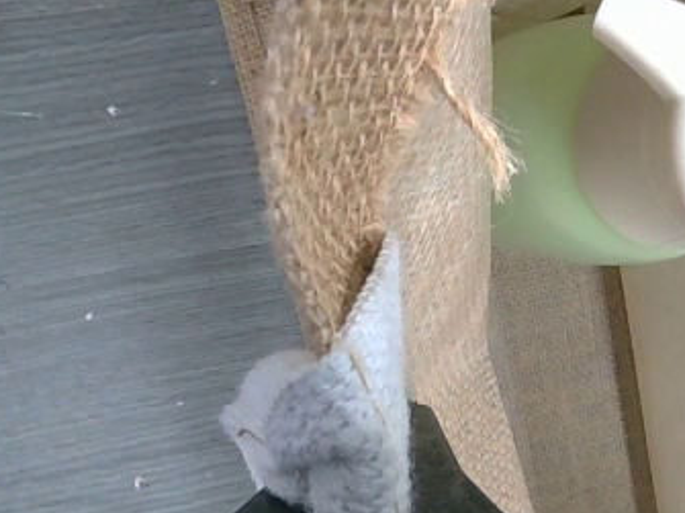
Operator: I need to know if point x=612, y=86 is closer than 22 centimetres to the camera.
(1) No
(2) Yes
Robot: 2
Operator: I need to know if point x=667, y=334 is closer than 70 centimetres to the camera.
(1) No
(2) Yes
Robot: 2
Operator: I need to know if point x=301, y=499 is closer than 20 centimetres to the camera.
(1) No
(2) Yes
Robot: 2
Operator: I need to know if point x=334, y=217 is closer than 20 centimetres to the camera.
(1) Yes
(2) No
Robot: 1
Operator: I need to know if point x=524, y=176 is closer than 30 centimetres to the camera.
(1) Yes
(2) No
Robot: 1
